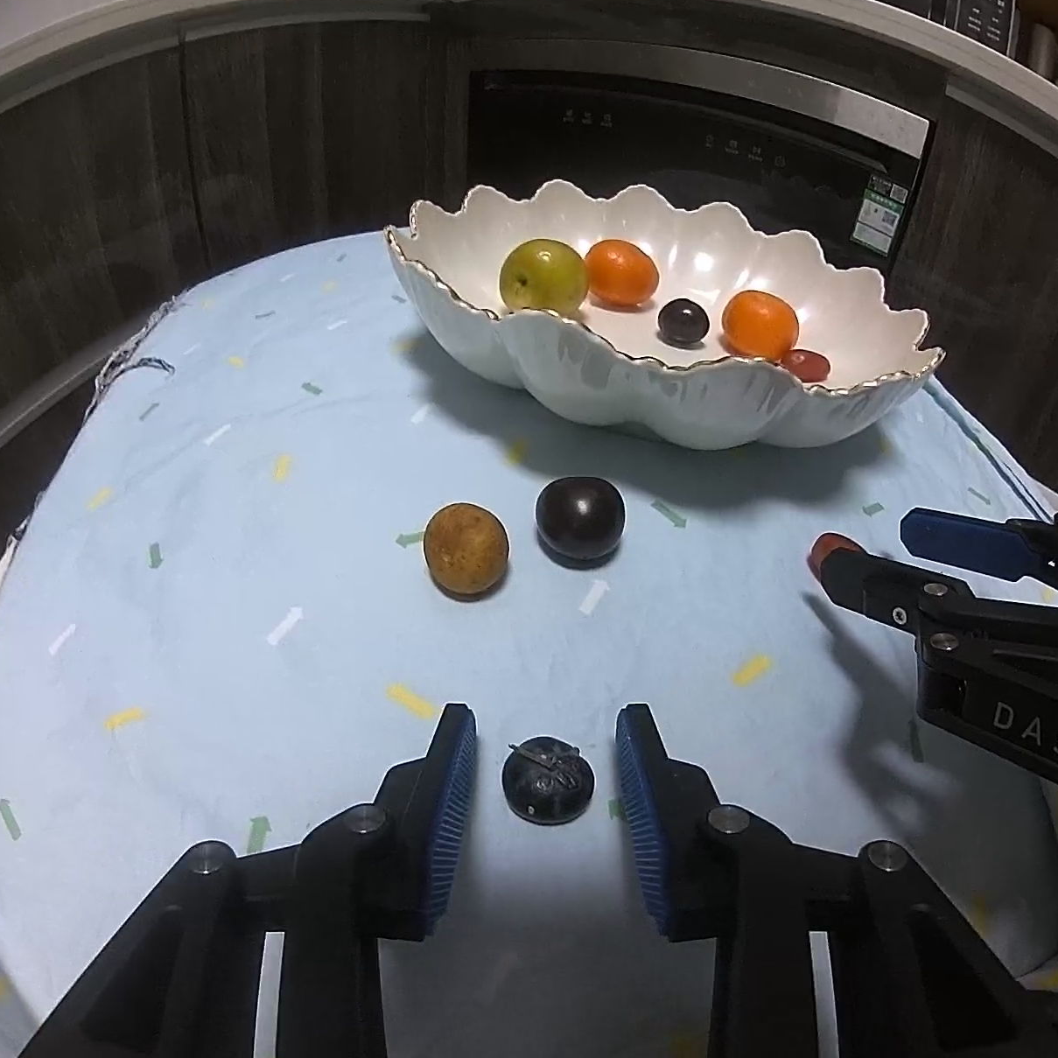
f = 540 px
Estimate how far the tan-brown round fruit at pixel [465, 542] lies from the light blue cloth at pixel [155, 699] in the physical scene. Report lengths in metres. around 0.11 m
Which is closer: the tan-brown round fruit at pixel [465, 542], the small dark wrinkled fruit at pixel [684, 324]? the tan-brown round fruit
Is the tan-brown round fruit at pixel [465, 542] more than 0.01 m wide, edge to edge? yes
